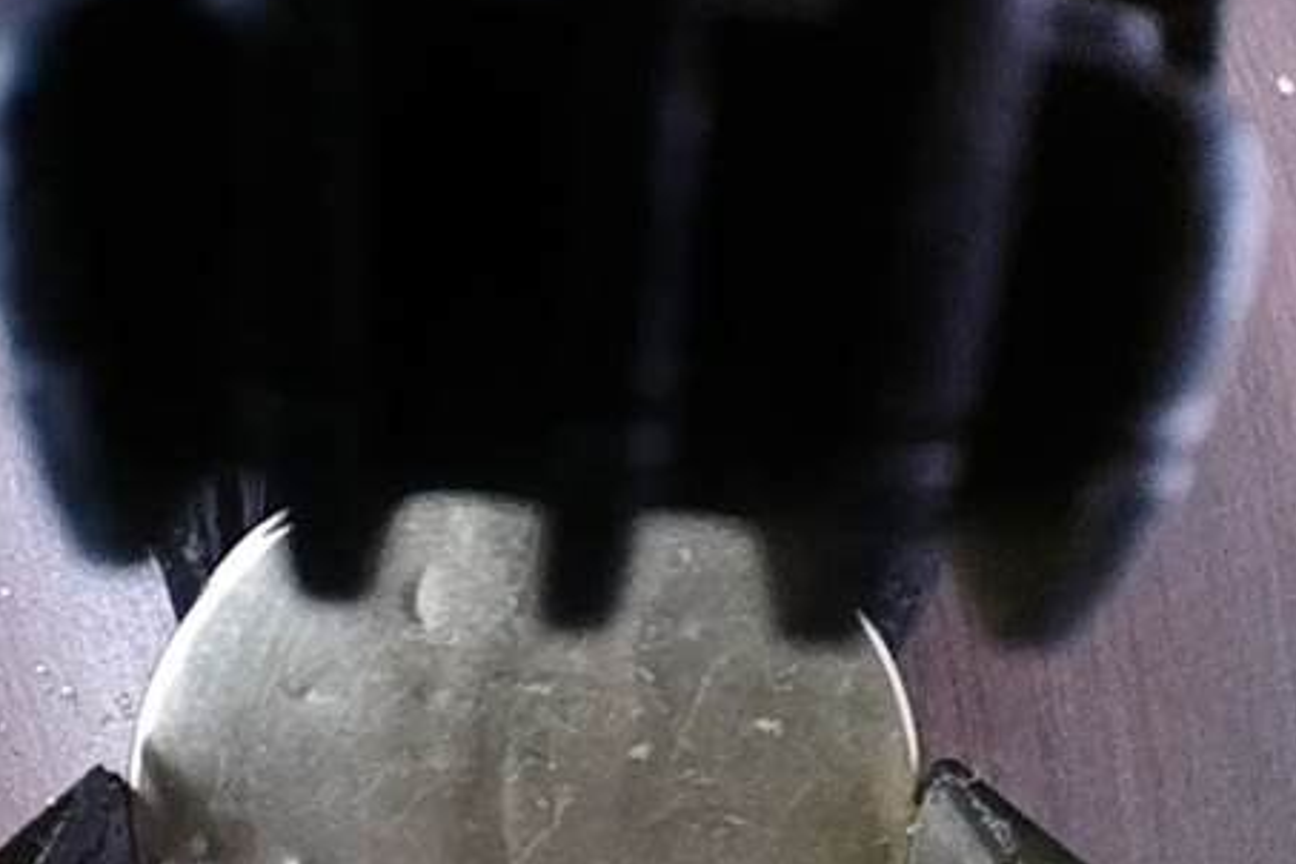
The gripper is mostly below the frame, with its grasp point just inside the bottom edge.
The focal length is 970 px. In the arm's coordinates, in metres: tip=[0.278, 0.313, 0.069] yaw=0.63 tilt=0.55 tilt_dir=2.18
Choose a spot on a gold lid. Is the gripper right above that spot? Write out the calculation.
Gold lid: pixel (427, 799)
Going straight down, the gripper lands at: (524, 833)
Gap right in the picture ≈ -0.009 m
Gap up in the picture ≈ 0.006 m
Picture right, in the arm's axes = (cos(yaw), sin(yaw)) = (cos(0.63), sin(0.63)) = (0.808, 0.589)
Picture up, in the arm's axes = (-sin(yaw), cos(yaw)) = (-0.589, 0.808)
Move = gap right * picture right + gap up * picture up = -0.009 * (0.808, 0.589) + 0.006 * (-0.589, 0.808) = (-0.011, 0.000) m
New position = tip + move = (0.278, 0.313) + (-0.011, 0.000) = (0.267, 0.313) m
Length of the move = sqrt((-0.011)^2 + 0.000^2) = 0.011 m
Lined up (within 0.02 m)? 0.011 < 0.02, so yes
